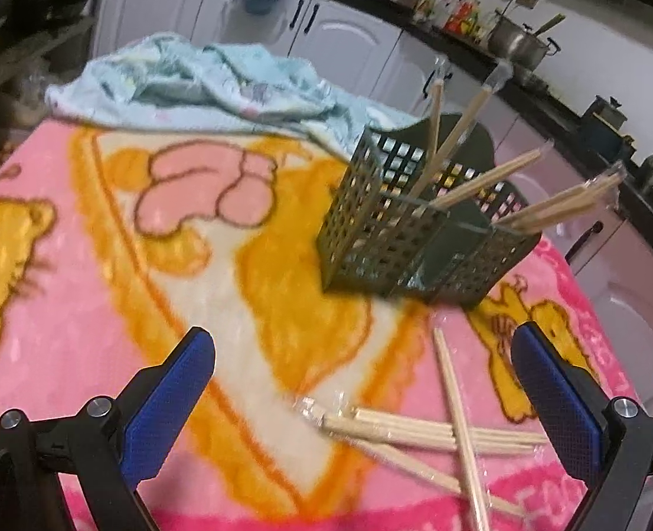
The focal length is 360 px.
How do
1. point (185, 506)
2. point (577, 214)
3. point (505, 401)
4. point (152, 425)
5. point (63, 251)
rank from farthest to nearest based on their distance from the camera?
point (505, 401) > point (577, 214) > point (63, 251) > point (185, 506) > point (152, 425)

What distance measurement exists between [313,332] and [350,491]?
0.121 m

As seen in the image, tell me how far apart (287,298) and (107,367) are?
0.147 m

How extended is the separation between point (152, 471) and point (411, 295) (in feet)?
0.951

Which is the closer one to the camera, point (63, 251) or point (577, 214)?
point (63, 251)

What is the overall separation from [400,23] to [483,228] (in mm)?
1369

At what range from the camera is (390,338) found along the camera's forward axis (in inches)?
11.62

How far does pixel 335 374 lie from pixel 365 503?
0.096m

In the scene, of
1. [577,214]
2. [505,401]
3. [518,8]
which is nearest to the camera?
[577,214]

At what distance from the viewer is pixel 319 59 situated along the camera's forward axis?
4.345 ft

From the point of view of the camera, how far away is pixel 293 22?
3.874 ft

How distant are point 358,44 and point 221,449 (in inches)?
59.22

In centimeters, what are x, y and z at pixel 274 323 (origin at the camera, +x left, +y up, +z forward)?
(3.9, -4.3, 26.5)

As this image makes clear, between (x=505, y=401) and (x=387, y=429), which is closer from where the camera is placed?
(x=387, y=429)

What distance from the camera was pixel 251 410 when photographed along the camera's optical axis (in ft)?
0.702

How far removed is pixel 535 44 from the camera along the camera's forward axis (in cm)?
96.0

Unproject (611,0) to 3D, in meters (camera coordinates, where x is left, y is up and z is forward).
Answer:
(-1.103, 1.020, 0.791)

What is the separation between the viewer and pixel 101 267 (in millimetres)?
235

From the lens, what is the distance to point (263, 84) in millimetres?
456

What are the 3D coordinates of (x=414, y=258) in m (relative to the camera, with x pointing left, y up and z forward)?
(-0.072, 0.005, 0.294)

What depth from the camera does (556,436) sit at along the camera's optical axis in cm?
7.6

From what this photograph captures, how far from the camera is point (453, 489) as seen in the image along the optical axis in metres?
0.212

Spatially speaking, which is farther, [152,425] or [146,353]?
[146,353]
